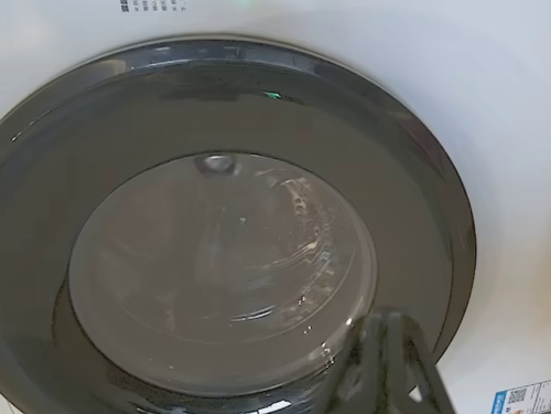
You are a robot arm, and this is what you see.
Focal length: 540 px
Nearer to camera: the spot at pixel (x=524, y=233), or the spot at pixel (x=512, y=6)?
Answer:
spot at pixel (x=512, y=6)
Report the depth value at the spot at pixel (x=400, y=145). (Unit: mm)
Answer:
474
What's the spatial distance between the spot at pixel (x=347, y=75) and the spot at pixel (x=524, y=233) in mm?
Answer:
292
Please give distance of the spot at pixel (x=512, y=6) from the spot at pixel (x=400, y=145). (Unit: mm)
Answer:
162
